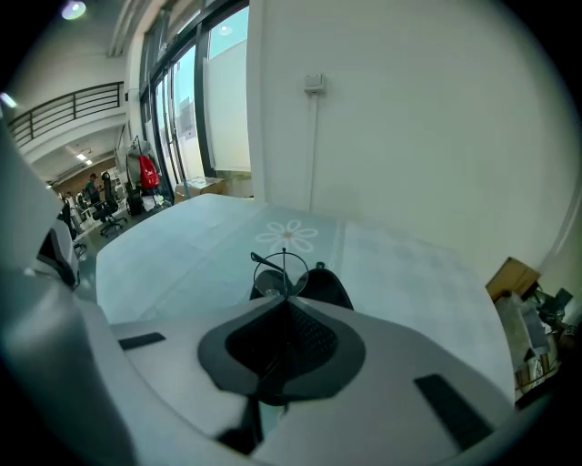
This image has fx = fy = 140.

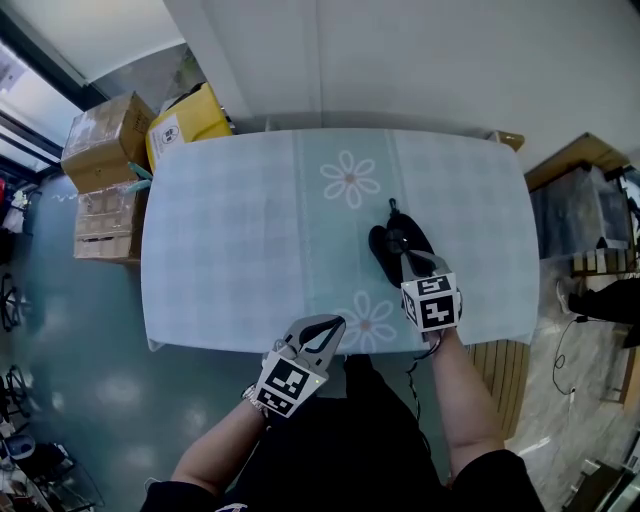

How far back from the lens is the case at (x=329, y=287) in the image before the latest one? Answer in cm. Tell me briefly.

It's 19.0 centimeters away.

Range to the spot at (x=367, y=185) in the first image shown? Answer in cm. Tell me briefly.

It's roughly 53.6 centimeters from the lens.

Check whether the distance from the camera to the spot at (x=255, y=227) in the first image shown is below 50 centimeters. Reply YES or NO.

YES

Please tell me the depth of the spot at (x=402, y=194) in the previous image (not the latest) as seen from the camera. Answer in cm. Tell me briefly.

The spot at (x=402, y=194) in the previous image (not the latest) sits about 47.6 centimeters away.

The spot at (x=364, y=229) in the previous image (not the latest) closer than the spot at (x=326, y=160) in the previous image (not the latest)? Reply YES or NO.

YES

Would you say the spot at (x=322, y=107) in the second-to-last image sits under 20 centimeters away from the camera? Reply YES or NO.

NO

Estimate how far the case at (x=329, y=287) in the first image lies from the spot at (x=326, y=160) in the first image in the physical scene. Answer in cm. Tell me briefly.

Approximately 56.2 centimeters.

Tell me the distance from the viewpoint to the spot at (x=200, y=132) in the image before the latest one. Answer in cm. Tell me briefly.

Maybe 114.1 centimeters.

